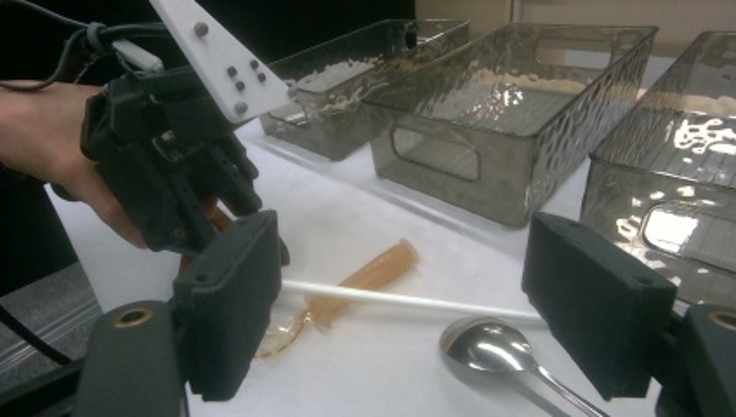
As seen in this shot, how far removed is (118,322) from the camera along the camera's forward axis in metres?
0.062

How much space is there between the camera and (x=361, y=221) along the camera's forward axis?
314mm

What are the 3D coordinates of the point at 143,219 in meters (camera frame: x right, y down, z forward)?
(-0.110, 0.005, 0.185)

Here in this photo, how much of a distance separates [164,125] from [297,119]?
0.227m

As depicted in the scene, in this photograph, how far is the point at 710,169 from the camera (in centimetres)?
29.9

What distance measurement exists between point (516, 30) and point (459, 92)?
11.1cm

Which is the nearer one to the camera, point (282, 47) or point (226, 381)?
point (226, 381)

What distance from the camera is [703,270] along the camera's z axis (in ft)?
0.626

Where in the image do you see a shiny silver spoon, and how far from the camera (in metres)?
[485, 344], 0.201 metres

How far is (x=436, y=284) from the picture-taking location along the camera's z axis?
24.9 cm

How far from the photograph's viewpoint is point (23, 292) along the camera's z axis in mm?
1279

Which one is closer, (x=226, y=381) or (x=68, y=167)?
(x=226, y=381)

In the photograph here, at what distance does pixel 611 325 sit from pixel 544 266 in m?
0.023

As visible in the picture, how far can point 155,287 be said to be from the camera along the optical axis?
28.9cm

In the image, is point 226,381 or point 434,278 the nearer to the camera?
point 226,381

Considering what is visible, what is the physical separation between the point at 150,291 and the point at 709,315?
0.319 metres

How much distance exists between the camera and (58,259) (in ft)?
4.075

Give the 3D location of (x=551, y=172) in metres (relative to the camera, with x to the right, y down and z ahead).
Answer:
(0.135, -0.026, 0.276)
